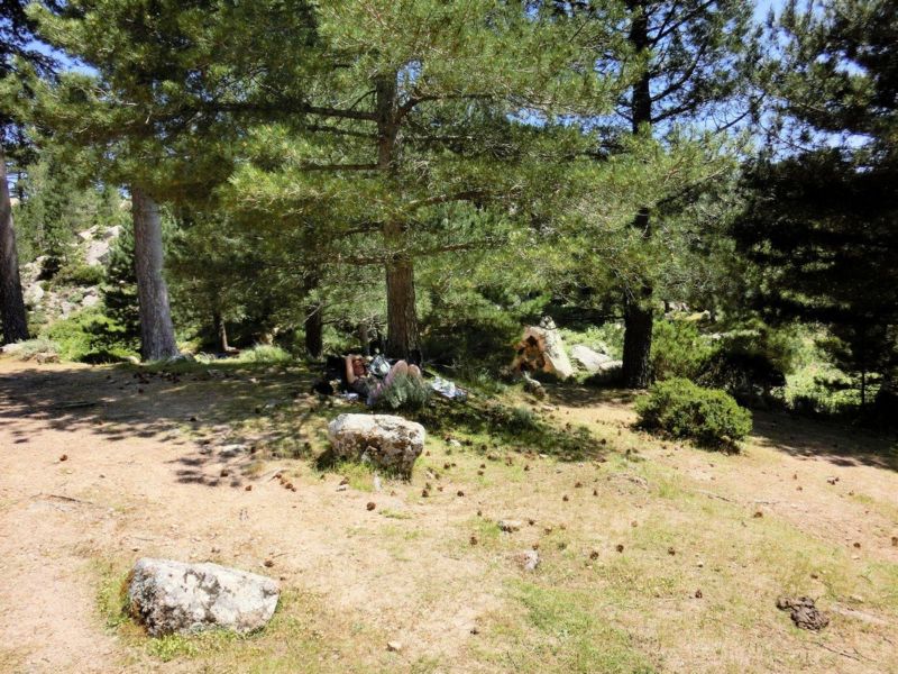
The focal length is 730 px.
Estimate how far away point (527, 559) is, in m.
3.717
